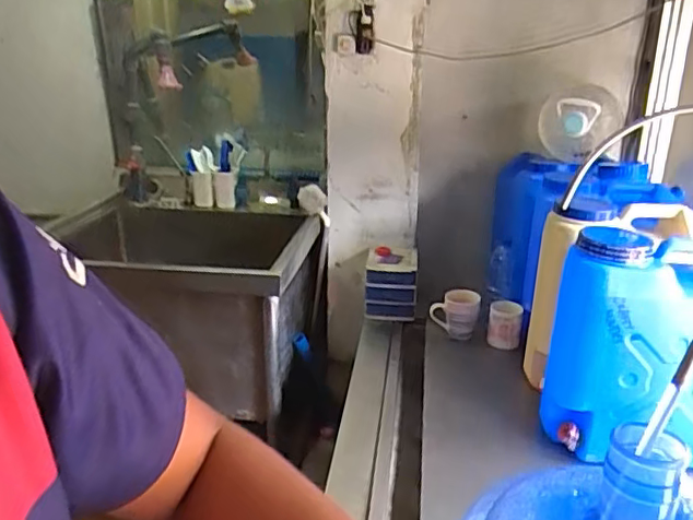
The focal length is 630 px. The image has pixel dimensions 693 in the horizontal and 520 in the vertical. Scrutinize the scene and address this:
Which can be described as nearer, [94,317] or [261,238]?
[94,317]

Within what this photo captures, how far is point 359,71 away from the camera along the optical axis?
1.574 meters

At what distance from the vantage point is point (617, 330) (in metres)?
1.020

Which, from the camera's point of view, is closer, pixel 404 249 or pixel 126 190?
pixel 404 249

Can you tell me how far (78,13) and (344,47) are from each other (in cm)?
83.1

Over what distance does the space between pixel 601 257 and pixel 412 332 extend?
73.3 centimetres

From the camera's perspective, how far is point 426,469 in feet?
3.781

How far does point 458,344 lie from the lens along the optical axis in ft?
5.004

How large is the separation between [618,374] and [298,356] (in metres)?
0.869

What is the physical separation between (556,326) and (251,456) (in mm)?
852

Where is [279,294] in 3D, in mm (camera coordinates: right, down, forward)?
(-141, 72, 1325)

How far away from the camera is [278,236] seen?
70.38 inches

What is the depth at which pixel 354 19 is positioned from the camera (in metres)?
1.555

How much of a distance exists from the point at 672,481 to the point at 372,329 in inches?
48.04

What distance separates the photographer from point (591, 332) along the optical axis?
1.051m

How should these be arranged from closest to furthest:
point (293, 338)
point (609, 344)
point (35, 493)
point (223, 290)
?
point (35, 493)
point (609, 344)
point (223, 290)
point (293, 338)

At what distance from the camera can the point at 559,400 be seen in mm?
1140

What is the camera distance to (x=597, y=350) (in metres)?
1.054

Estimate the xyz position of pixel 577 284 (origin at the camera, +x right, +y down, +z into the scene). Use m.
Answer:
(0.384, 0.041, 1.047)

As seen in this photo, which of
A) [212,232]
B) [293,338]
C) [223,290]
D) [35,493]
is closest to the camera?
[35,493]

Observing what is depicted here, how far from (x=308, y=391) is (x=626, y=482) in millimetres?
1326

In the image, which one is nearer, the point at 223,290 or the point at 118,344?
the point at 118,344

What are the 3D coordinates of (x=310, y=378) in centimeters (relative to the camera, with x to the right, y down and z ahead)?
(-9.8, 32.7, 173.7)
